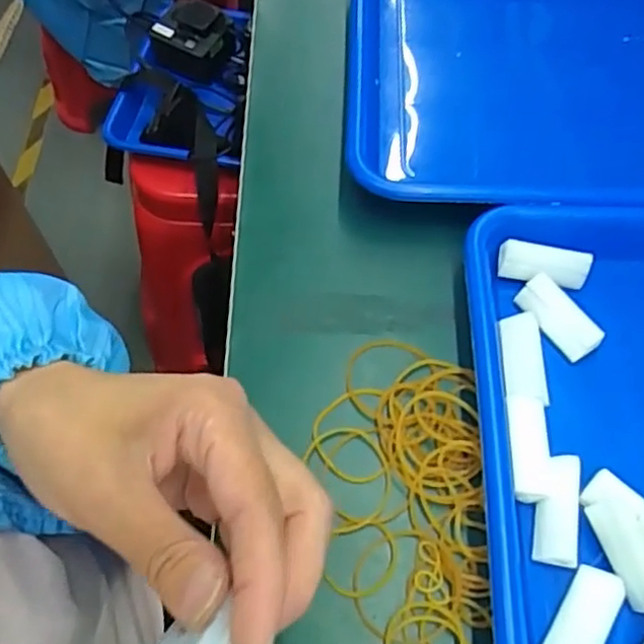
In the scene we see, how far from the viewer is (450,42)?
17.37 inches

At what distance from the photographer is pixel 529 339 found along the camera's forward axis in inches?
12.80

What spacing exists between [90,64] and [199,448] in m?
1.140

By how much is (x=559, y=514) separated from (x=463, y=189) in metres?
0.173

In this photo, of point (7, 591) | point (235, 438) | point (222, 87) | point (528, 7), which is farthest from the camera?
point (222, 87)

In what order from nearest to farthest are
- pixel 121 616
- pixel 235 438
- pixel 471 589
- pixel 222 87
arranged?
1. pixel 235 438
2. pixel 471 589
3. pixel 121 616
4. pixel 222 87

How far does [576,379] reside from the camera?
33.1cm

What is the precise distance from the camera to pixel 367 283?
14.08 inches

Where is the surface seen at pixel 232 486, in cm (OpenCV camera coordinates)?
(-2.6, 4.8, 19.3)

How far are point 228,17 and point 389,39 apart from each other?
0.434m

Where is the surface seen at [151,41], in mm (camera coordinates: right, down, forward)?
(-206, -341, 796)

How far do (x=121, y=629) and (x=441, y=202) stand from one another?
0.280 m

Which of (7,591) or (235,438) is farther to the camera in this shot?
(7,591)

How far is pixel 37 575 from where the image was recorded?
271mm

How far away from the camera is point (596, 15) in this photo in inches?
17.73

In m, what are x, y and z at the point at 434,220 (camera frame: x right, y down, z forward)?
(0.065, -0.058, 0.376)

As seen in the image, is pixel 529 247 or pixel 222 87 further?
pixel 222 87

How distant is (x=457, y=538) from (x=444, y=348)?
0.093 metres

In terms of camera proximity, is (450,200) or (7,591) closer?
(7,591)

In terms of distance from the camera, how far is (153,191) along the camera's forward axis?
2.424 ft

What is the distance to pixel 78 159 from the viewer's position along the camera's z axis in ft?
4.623

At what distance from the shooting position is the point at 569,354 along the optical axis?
0.328 meters

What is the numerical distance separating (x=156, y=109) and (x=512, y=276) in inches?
21.19
